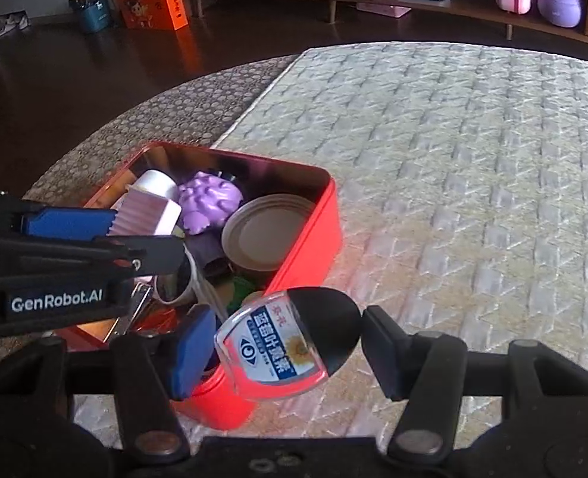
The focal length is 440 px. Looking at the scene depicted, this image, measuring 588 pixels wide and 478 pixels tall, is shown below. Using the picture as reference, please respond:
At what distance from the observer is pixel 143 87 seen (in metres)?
1.742

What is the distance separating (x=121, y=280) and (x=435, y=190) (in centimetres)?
29.4

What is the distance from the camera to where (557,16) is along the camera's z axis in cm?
122.3

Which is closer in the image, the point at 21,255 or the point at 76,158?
the point at 21,255

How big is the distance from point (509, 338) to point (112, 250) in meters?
0.244

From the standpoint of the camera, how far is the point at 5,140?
172.5 centimetres

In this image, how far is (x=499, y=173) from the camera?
0.368 metres

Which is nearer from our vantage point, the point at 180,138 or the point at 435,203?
the point at 435,203

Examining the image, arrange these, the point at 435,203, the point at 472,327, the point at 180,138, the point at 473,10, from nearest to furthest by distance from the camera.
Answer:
the point at 472,327 → the point at 435,203 → the point at 180,138 → the point at 473,10

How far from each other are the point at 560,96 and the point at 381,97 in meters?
0.220

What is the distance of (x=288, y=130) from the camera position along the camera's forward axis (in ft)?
1.511

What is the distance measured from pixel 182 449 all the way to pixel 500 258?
0.304m

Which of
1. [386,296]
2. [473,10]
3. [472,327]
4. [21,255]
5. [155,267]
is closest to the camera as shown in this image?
[21,255]

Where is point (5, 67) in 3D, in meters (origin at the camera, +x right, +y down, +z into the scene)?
(-2.115, -1.220, 2.568)

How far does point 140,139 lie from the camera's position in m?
0.511

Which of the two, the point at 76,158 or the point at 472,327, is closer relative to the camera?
the point at 472,327

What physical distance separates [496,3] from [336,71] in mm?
1341

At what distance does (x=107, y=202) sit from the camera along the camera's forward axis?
0.349 meters

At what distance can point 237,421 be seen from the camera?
25.1 centimetres

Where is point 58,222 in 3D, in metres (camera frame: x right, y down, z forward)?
(-0.113, -0.007, 0.192)

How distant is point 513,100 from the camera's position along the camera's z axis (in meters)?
0.440

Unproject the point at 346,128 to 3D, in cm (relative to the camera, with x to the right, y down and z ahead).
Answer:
(5.4, -11.4, 44.6)

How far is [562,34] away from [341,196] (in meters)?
1.437
